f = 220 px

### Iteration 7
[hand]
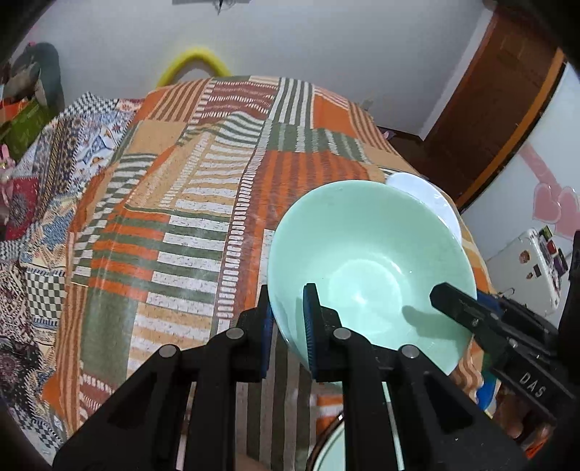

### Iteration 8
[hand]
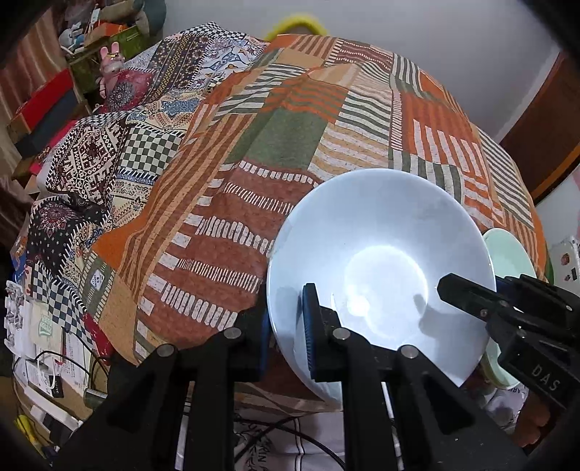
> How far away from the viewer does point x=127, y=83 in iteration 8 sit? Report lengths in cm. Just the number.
43.5
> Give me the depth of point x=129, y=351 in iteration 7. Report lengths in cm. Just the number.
15.8
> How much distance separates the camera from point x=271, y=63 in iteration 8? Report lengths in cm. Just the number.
43.5
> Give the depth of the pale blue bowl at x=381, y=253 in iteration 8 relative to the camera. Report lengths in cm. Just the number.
15.5
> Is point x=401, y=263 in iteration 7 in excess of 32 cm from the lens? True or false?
False.
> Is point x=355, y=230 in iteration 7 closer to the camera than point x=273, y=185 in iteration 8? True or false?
True.
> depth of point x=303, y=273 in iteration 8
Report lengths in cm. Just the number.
12.8
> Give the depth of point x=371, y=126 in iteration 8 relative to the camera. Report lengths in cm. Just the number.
26.7
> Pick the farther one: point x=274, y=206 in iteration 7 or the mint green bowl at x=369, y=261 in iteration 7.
point x=274, y=206 in iteration 7
